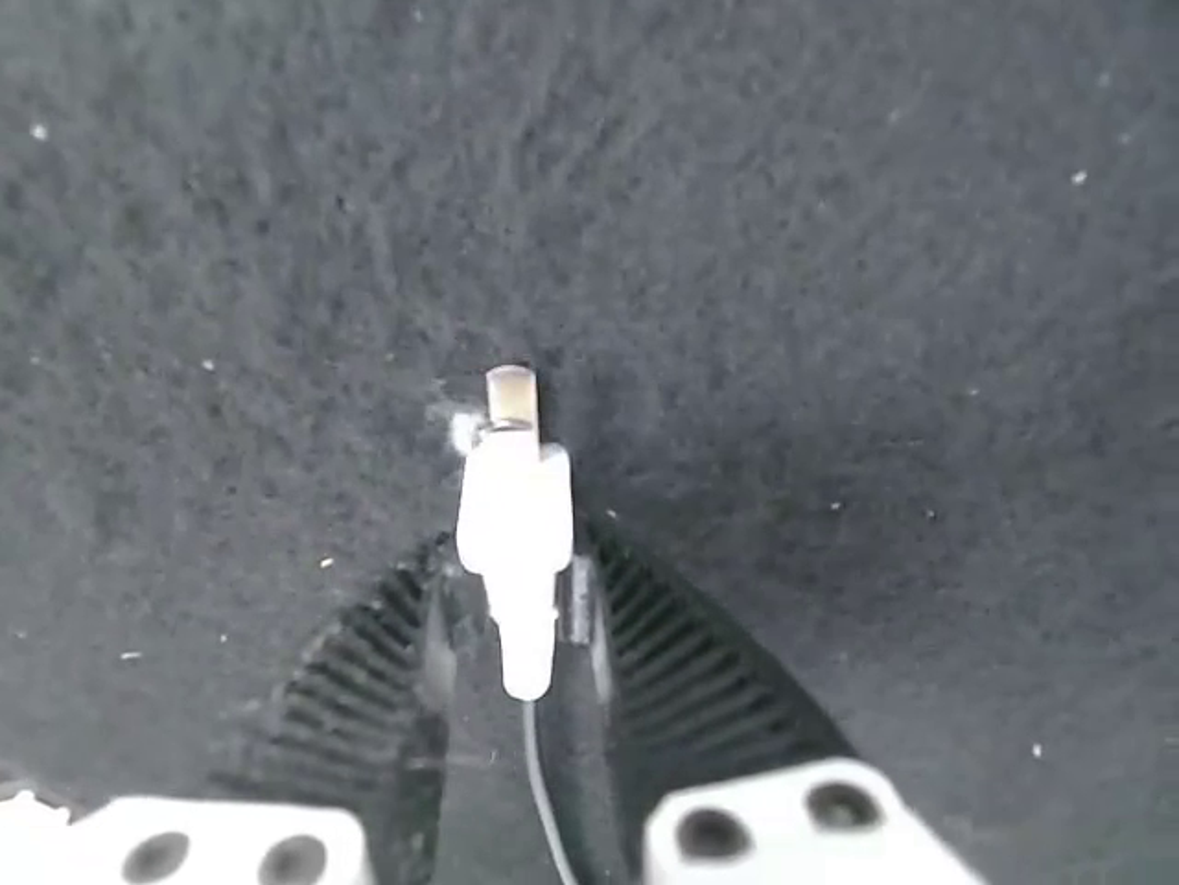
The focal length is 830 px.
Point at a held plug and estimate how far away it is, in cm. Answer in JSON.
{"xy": [514, 496], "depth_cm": 11.0}
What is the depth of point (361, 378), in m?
0.11
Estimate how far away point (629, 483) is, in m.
0.12
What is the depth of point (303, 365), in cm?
11.2
